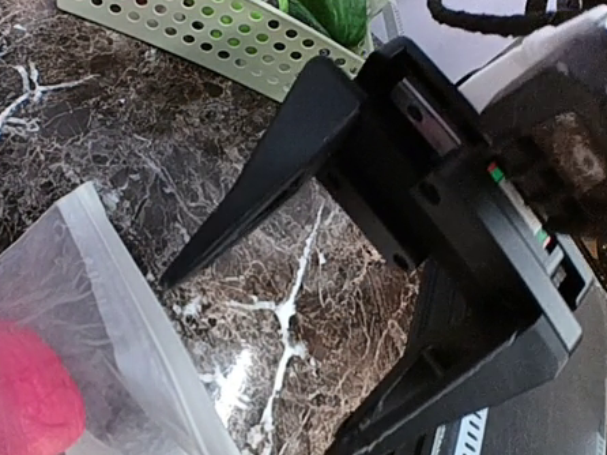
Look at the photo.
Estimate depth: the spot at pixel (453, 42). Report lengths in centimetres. 62.1
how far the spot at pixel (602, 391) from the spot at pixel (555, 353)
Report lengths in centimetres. 68.8
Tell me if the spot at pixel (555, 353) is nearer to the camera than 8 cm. No
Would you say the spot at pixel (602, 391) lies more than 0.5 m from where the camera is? Yes
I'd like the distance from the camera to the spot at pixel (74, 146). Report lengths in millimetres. 257
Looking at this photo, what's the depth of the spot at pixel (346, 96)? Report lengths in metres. 0.124
